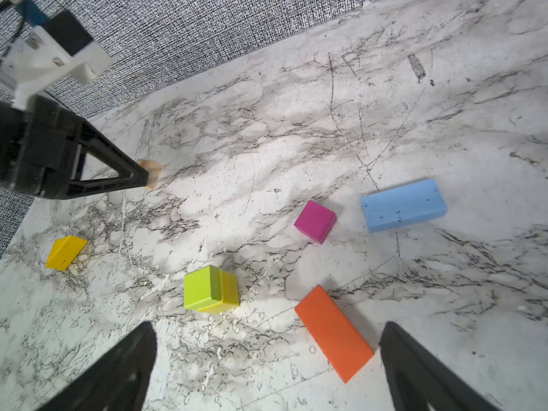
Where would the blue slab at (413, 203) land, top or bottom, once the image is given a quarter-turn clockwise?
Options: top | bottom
bottom

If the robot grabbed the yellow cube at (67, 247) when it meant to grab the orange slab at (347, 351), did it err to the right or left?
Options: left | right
left

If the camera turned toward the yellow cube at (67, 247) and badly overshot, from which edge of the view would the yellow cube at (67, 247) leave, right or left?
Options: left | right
right

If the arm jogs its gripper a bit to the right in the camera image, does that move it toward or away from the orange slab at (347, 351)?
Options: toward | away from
toward

